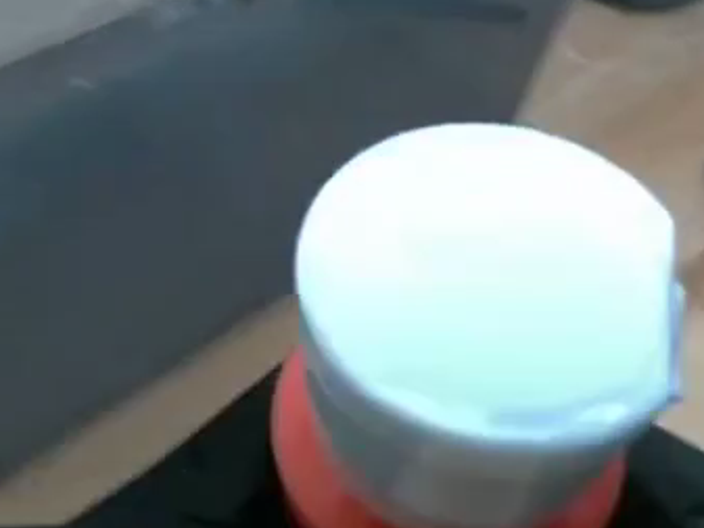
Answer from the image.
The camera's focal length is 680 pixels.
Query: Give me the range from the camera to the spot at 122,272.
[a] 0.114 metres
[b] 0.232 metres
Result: a
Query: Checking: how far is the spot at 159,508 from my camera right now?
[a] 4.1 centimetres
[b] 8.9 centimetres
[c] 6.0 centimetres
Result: c
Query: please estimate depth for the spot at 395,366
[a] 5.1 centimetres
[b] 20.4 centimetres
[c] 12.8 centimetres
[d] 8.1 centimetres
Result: a
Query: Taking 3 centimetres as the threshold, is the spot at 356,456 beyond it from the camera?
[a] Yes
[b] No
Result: a
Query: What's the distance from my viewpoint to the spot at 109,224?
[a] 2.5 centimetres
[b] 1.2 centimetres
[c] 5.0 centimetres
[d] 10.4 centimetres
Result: d
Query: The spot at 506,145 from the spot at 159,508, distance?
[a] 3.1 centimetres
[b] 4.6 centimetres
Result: b
